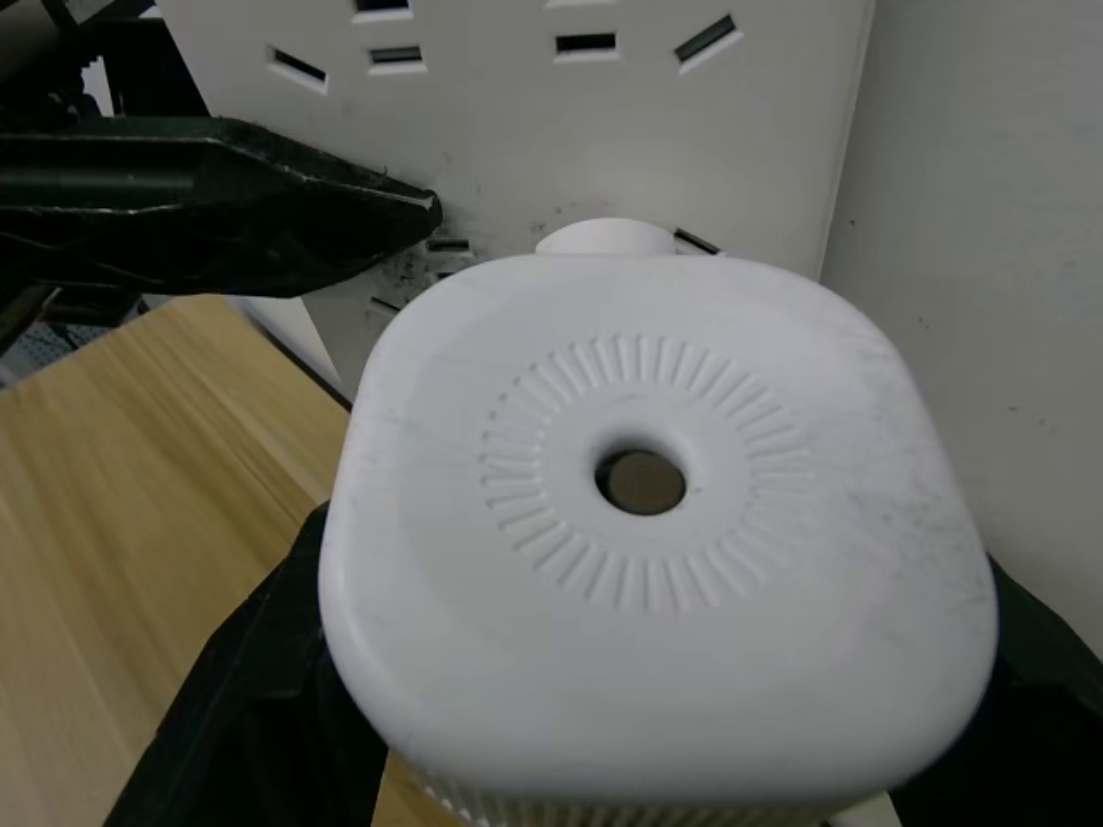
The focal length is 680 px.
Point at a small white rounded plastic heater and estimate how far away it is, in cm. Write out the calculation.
Position in the image: (657, 576)
Opposite edges: (326, 533), (976, 533)
Span in the image = 976 - 326 = 650 px
Real span ≈ 5.9 cm
Distance = focal length · real span / span in the image = 680 · 5.9 / 650 = 6.2 cm
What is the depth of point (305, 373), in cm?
48.2
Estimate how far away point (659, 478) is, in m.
0.065
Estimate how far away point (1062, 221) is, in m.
0.100
